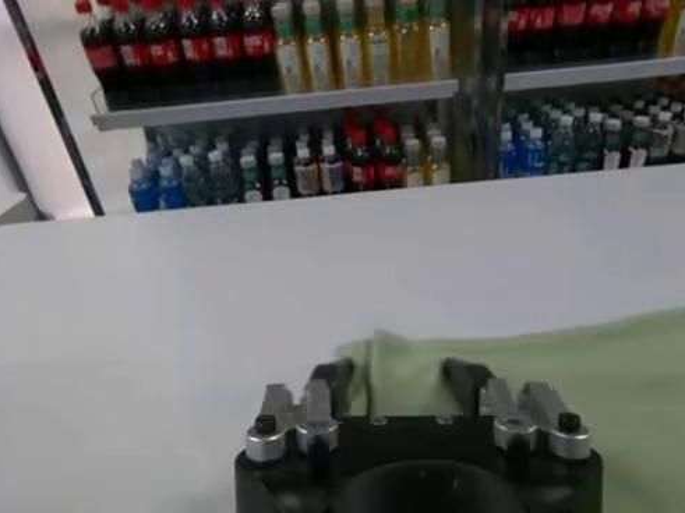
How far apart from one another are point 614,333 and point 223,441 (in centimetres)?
20.9

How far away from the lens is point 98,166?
5.403 feet

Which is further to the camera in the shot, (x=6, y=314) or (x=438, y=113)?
(x=438, y=113)

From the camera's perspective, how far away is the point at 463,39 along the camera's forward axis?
3.497 feet

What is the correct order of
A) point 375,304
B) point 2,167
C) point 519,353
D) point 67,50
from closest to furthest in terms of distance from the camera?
point 519,353 < point 375,304 < point 67,50 < point 2,167

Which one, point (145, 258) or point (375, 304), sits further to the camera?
point (145, 258)

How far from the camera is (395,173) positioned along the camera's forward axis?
4.113ft

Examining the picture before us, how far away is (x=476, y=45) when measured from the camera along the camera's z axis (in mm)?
1028

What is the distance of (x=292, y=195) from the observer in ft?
4.273

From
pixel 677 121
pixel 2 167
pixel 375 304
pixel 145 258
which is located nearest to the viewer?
pixel 375 304

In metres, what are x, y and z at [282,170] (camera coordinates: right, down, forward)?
(-0.159, -0.229, 1.254)

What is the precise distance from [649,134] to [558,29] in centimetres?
39.4

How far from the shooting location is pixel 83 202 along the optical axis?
2025 millimetres

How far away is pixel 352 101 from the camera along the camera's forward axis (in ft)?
3.783

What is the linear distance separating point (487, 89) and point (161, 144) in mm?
970

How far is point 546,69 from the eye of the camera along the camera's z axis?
112.9 centimetres

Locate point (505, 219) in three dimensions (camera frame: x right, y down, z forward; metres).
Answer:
(0.130, -0.029, 0.357)

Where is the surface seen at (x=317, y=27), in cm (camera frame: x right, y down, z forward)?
(-5.8, -54.2, 110.1)

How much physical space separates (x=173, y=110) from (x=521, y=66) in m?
0.868

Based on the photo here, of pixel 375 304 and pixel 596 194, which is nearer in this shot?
pixel 375 304

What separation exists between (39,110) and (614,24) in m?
1.974

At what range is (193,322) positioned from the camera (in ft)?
0.942

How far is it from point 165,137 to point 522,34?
3.496ft
